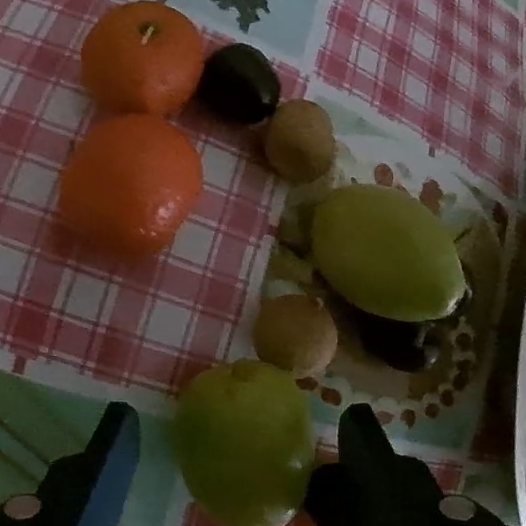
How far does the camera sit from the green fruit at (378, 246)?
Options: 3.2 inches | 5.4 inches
5.4 inches
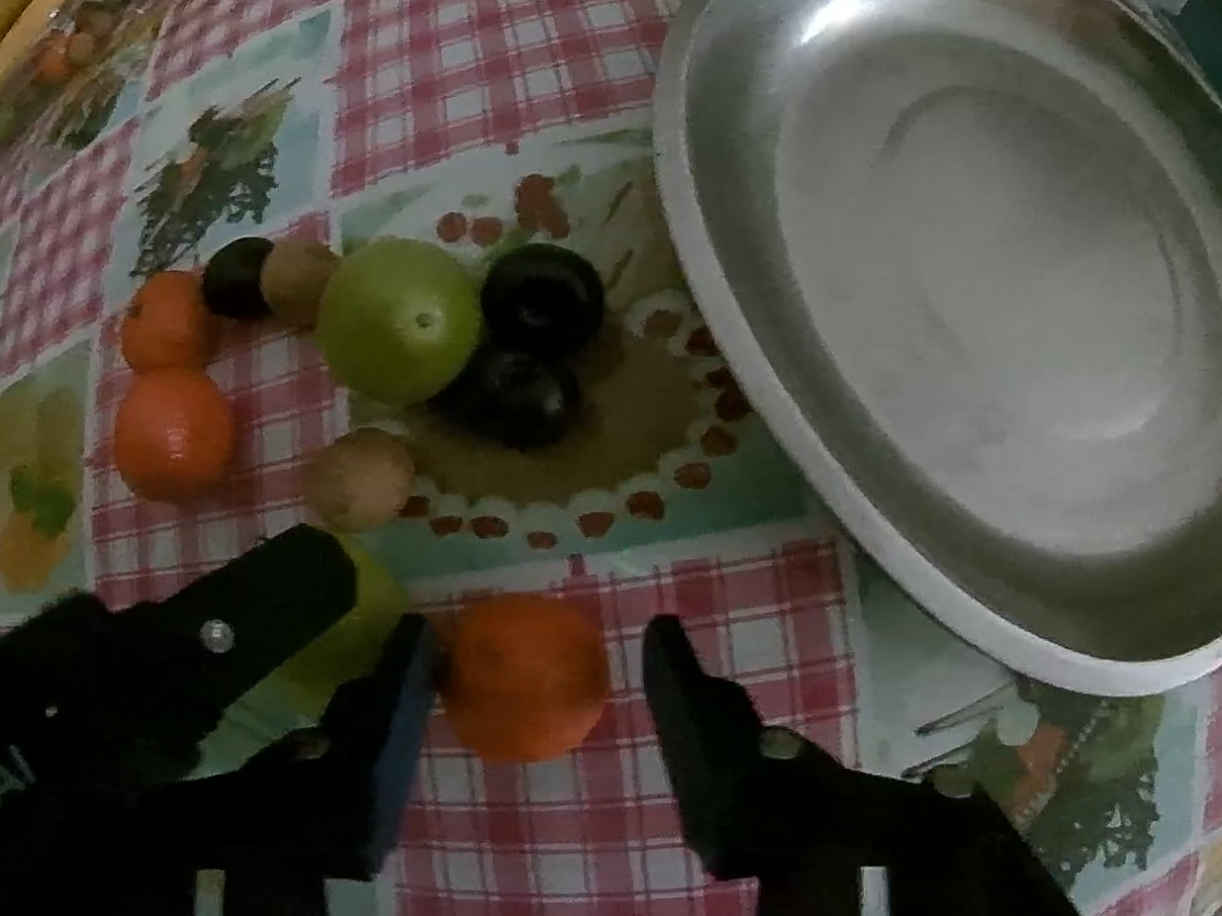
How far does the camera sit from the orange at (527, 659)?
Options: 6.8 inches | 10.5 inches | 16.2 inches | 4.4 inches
4.4 inches
